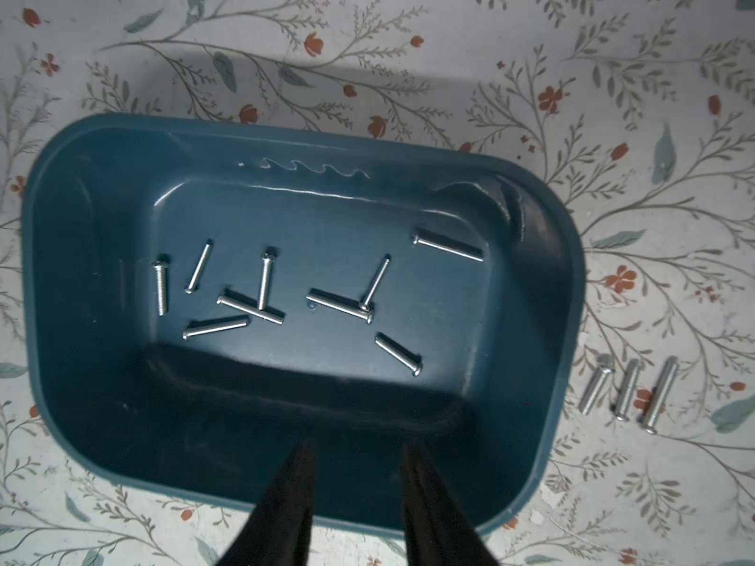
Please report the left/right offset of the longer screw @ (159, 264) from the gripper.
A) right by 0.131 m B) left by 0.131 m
B
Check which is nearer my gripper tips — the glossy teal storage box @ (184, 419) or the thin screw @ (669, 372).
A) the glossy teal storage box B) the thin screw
A
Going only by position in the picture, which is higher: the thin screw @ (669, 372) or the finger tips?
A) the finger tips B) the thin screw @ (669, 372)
B
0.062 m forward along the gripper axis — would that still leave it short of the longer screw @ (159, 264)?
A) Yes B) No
A
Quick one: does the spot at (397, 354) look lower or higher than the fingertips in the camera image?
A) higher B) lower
A
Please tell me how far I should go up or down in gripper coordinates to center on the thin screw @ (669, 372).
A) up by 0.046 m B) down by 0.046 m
B
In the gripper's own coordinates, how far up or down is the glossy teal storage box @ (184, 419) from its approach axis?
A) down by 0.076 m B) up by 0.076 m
A
